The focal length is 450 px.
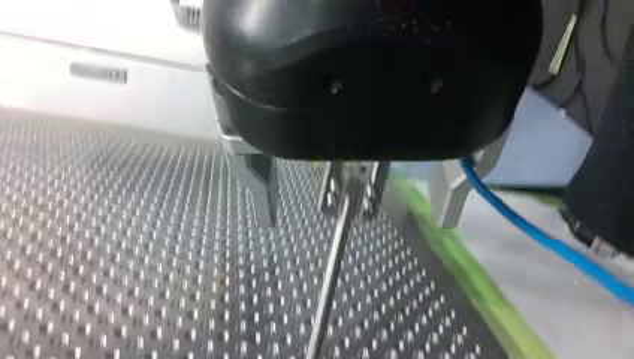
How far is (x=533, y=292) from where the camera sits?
1.442 ft

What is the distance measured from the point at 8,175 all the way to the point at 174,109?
2.266 ft

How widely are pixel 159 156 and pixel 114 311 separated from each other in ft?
1.00

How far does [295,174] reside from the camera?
0.60m

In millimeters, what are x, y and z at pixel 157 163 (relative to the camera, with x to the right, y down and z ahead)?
(-194, -35, 536)

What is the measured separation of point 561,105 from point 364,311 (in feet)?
3.06

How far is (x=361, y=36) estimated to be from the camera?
0.07 metres

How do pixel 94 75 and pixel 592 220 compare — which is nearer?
pixel 592 220

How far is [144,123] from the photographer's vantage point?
1.09 metres

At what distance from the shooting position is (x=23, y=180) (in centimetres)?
42.5

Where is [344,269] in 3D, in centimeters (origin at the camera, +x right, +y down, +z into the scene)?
(2.0, 6.7, 39.7)

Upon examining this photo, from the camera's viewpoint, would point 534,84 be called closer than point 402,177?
No

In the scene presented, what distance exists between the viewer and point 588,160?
0.76 m

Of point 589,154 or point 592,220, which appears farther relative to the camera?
point 589,154

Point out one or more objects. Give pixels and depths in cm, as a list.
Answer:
- small clip (352,186): 22.6 cm
- thin metal post (332,269): 24.3 cm
- green tape strip (464,284): 41.8 cm

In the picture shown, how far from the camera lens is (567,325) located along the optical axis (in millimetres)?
395

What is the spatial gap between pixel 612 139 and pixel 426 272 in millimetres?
479

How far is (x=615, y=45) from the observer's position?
93.6 centimetres
